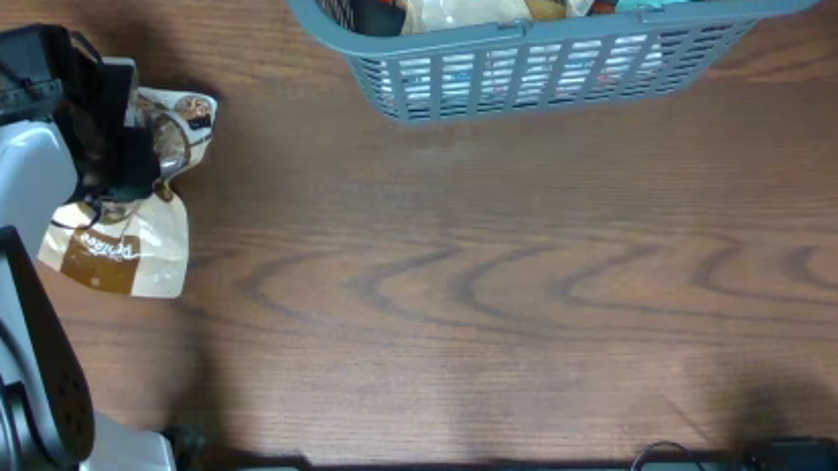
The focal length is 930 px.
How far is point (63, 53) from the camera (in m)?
0.73
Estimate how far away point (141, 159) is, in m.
0.82
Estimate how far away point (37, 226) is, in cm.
56.1
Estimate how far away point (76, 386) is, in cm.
49.0
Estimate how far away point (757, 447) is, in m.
0.71
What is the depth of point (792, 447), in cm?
71.3
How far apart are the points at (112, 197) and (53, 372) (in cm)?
37.4
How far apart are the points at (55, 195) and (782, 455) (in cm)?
55.7
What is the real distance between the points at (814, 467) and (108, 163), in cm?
60.4
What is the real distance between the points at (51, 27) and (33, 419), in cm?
38.1
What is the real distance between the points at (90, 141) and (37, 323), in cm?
24.7
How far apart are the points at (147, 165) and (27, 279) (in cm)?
36.8
